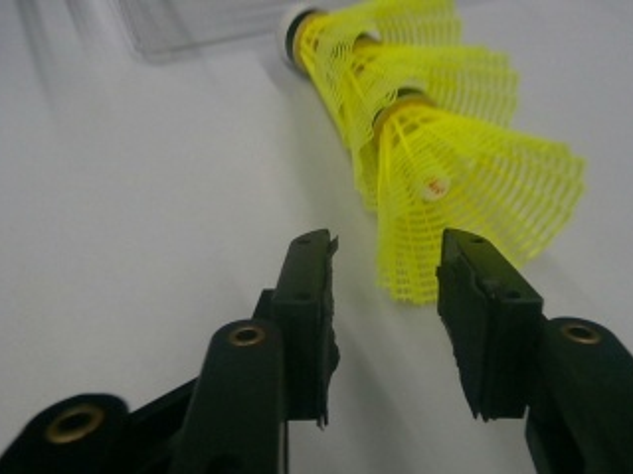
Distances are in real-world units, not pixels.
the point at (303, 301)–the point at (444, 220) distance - 89 millimeters
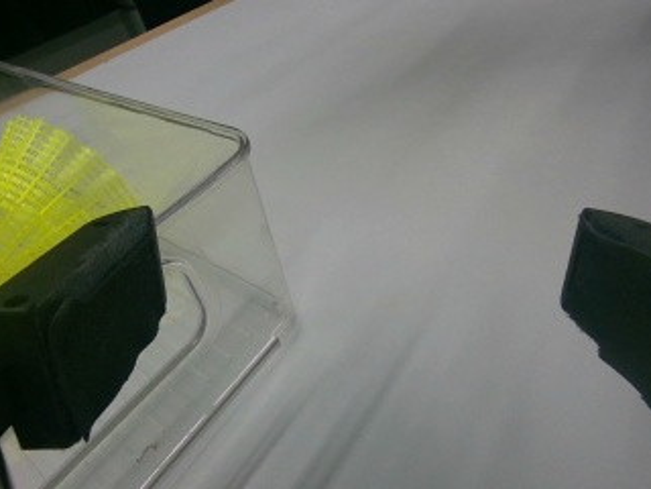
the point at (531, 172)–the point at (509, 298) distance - 84 millimeters
